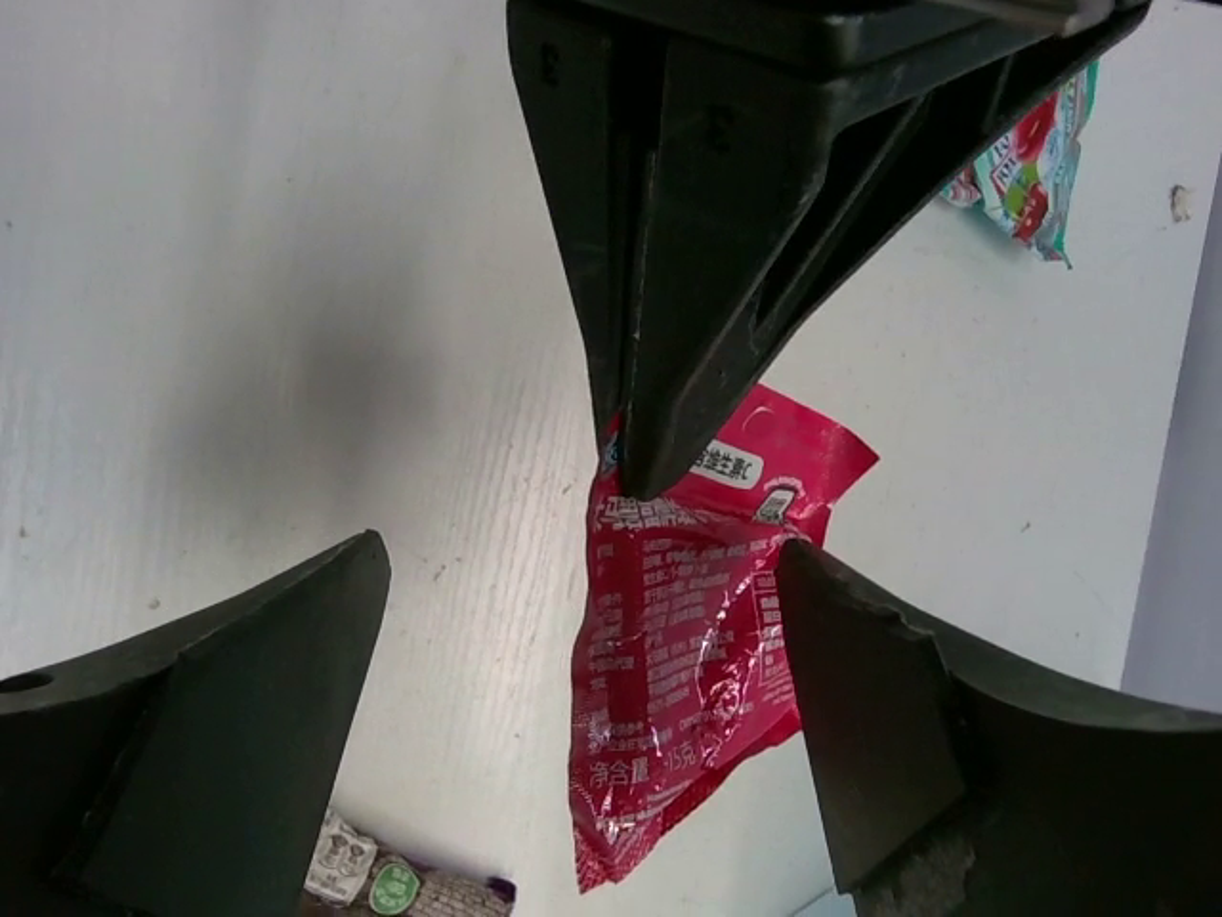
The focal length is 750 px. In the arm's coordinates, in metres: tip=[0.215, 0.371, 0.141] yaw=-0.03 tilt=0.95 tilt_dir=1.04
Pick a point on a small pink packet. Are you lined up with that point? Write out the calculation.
Small pink packet: pixel (690, 631)
Where the gripper would land, going straight down: (580, 552)
Gap right in the image: about 0.016 m
Gap up in the image: about -0.015 m
Image right, in the arm's axes = (cos(yaw), sin(yaw)) = (cos(-0.03), sin(-0.03)) = (1.000, -0.030)
Image up, in the arm's axes = (-sin(yaw), cos(yaw)) = (0.030, 1.000)
Move = gap right * image right + gap up * image up = 0.016 * (1.000, -0.030) + (-0.015) * (0.030, 1.000) = (0.016, -0.015) m
Goal = tip + move = (0.215, 0.371) + (0.016, -0.015) = (0.231, 0.356) m
Distance to move = sqrt(0.016^2 + (-0.015)^2) = 0.022 m
Lined up (within 0.02 m)? 0.022 >= 0.02, so no
